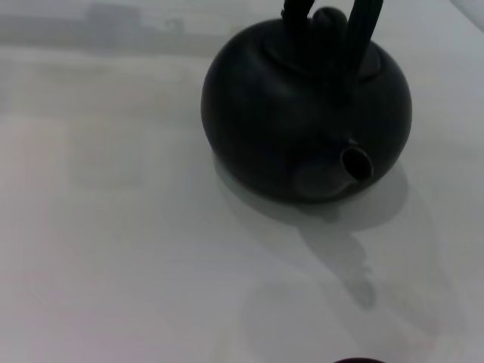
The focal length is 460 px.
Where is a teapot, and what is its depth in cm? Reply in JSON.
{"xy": [306, 102], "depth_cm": 23.7}
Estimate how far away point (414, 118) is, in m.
0.39
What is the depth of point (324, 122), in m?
0.23
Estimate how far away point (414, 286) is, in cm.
26.1
